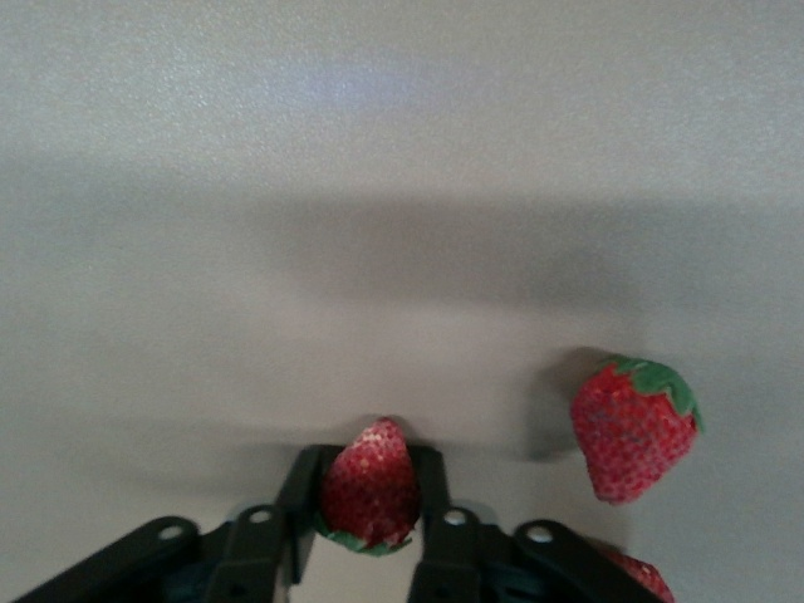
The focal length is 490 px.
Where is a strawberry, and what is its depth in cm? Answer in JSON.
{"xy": [635, 415], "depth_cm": 12.6}
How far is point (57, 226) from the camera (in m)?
0.141
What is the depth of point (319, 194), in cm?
13.7
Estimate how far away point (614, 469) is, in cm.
13.0
